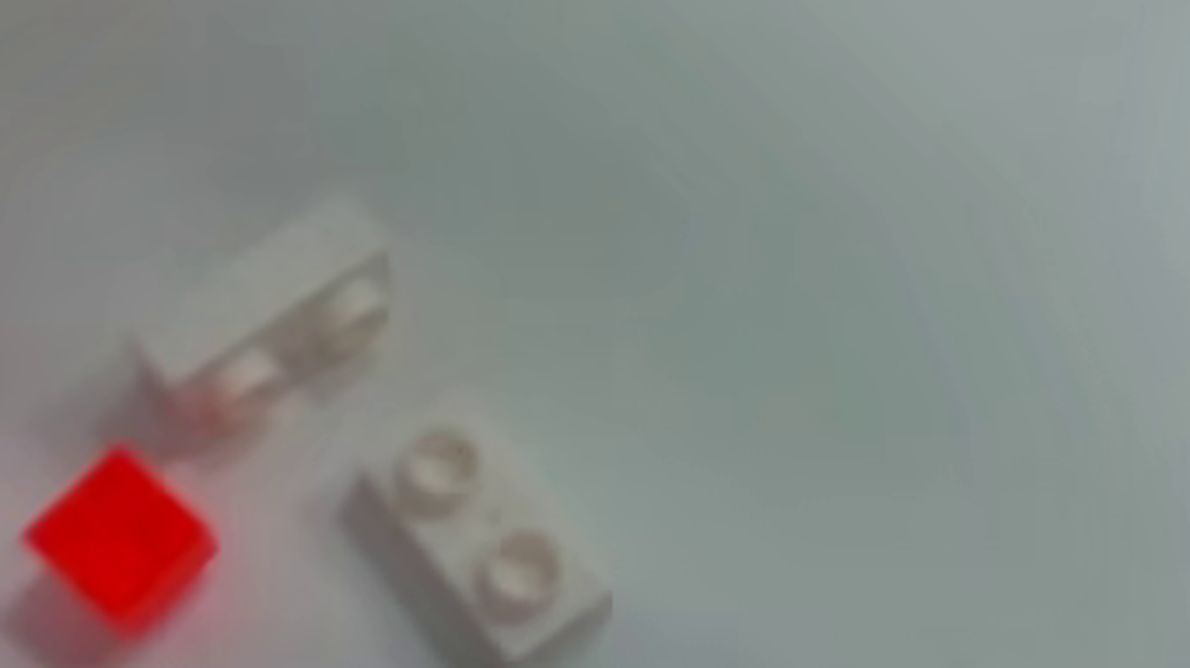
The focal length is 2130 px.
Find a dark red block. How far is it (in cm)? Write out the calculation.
Location: (127, 547)
Endpoints: (71, 487), (178, 594)
Span in pixels = sqrt((178 - 71)^2 + (594 - 487)^2) = 151 px
Actual span: about 1.7 cm
Depth = focal length * actual span / span in pixels = 2130 * 1.7 / 151 = 24.0 cm
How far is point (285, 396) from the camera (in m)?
0.263
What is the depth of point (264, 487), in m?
0.259
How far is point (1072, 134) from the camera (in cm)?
27.6
